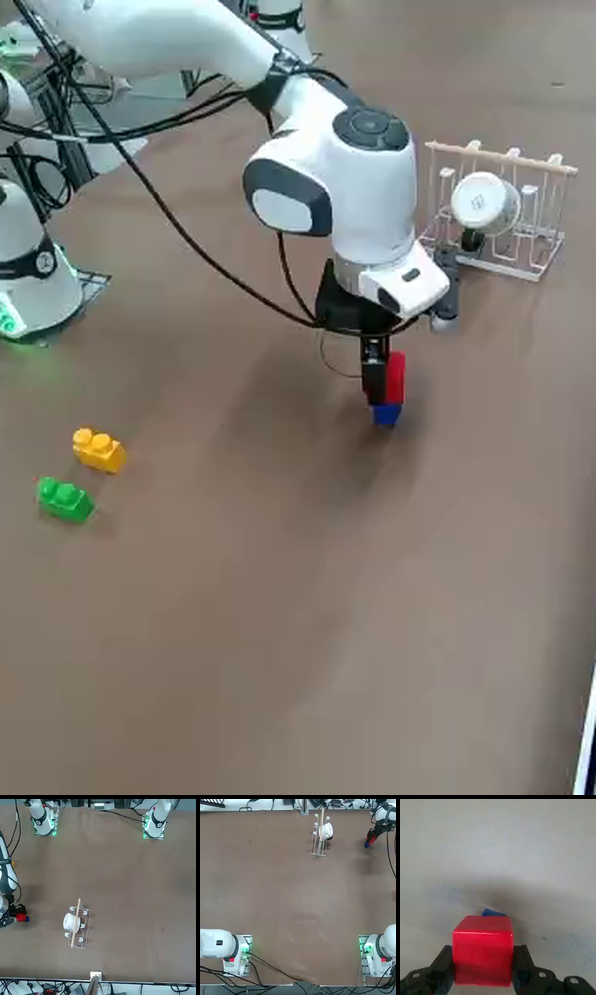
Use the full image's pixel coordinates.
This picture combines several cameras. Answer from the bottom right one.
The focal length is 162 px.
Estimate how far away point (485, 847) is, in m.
0.216
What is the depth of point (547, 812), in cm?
20.6
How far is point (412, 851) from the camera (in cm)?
22.2
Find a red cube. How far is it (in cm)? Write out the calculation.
Pixel: (482, 951)
Endpoints: (452, 946), (513, 948)
Apparent size = sqrt((513 - 452)^2 + (948 - 946)^2) = 61 px
Real size ≈ 4.4 cm
Depth = focal length * real size / apparent size = 162 * 4.4 / 61 = 11.7 cm
